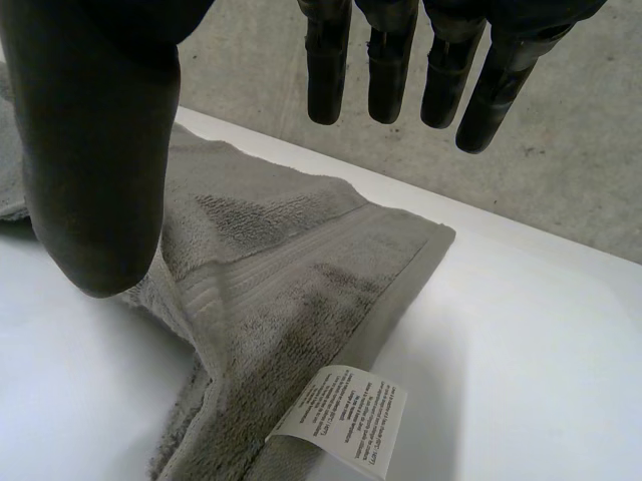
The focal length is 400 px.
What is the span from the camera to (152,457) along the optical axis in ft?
0.509

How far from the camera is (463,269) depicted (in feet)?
1.208

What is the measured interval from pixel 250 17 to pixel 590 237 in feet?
2.189

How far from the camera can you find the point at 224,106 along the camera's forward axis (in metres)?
0.766

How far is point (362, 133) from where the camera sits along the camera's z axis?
67.8 cm

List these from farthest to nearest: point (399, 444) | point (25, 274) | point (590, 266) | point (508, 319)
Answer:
point (590, 266) → point (508, 319) → point (25, 274) → point (399, 444)

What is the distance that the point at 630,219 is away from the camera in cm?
56.4

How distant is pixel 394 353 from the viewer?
241 millimetres

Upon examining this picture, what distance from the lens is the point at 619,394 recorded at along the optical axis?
0.258 m

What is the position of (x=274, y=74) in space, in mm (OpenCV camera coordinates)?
(-78, -293, 710)

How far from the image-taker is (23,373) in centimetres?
17.6

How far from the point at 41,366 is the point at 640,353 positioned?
1.344 ft

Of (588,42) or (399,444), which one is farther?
(588,42)

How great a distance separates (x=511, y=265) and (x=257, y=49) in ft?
1.852

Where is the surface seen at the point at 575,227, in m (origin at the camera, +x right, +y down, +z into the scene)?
(0.391, -0.014, 0.594)

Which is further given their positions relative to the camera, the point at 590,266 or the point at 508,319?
the point at 590,266

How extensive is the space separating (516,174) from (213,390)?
580 mm
